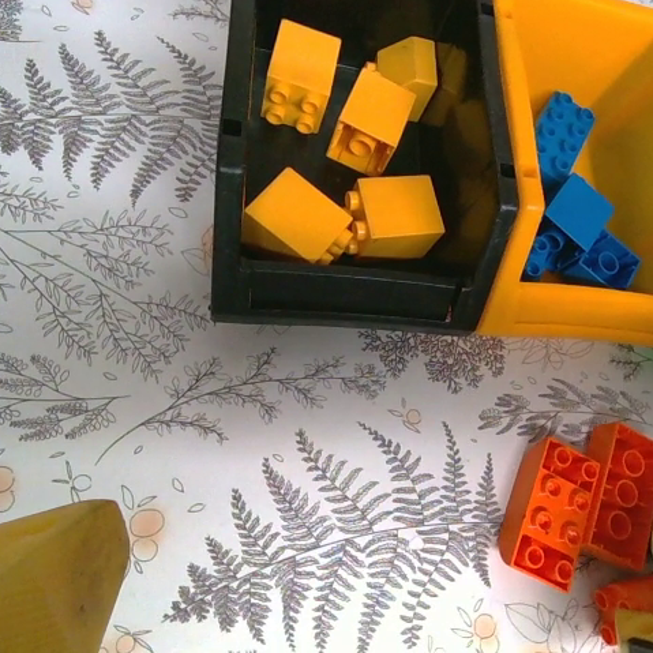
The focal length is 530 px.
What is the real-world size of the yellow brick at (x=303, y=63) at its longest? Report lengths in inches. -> Roughly 1.9 inches.
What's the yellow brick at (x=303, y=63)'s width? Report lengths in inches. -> Roughly 1.2 inches.
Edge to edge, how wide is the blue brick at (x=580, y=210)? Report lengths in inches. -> Roughly 1.3 inches.
